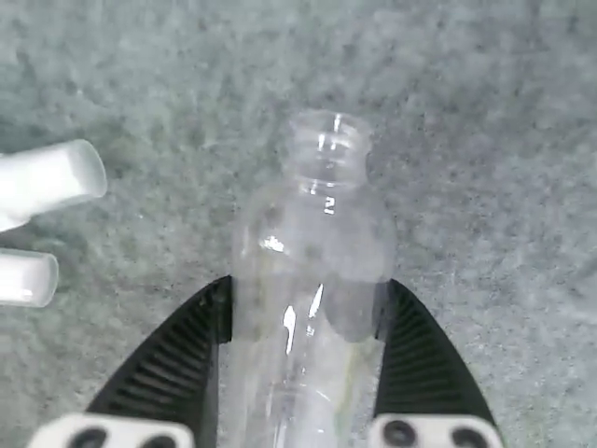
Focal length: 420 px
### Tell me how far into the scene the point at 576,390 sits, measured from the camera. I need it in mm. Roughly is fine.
169 millimeters

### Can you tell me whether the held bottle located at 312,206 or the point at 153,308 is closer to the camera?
the held bottle located at 312,206

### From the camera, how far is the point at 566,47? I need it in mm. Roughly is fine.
125 millimeters

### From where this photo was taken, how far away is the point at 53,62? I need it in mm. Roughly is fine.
119 millimeters

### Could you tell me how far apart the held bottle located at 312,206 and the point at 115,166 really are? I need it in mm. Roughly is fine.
62 millimeters

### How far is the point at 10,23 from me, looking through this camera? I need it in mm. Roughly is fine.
115 millimeters

